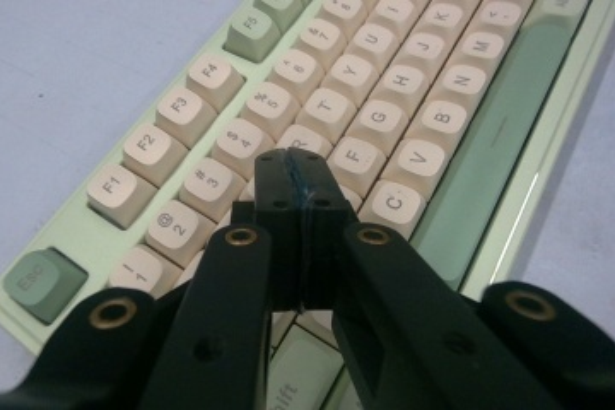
Operator: Please work out how wide the green Esc key at column 41, row 282 is. Answer in m.
Robot: I'd put it at 0.019 meters.
Operator: Estimate depth: the long green space bar at column 494, row 146. Answer in m.
Robot: I'd estimate 0.122 meters.
